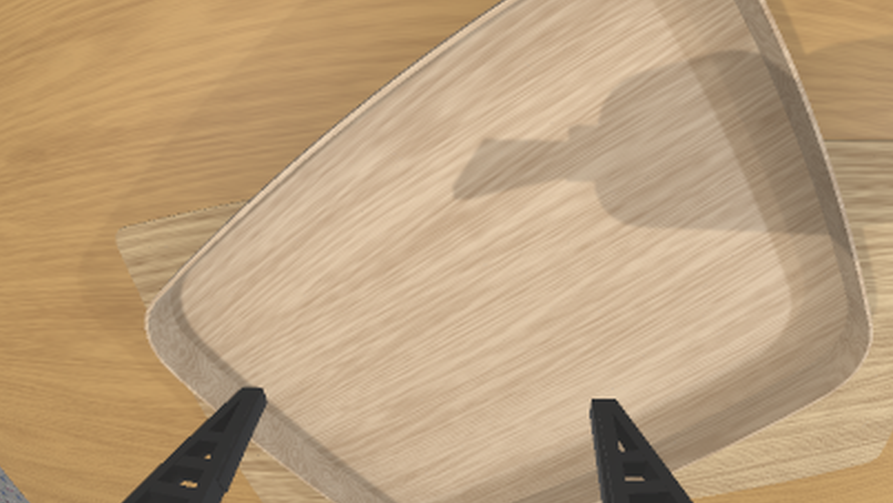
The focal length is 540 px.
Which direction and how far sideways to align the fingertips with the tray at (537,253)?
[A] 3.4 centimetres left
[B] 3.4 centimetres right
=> [B]
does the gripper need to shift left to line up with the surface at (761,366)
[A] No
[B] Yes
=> [A]
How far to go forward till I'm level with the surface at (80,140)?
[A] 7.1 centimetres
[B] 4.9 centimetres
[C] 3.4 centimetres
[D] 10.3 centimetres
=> [D]
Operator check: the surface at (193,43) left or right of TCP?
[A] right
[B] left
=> [B]
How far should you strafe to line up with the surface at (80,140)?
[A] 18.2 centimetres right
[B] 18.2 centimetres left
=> [B]
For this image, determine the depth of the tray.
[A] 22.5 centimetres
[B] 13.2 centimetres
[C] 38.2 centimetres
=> [A]
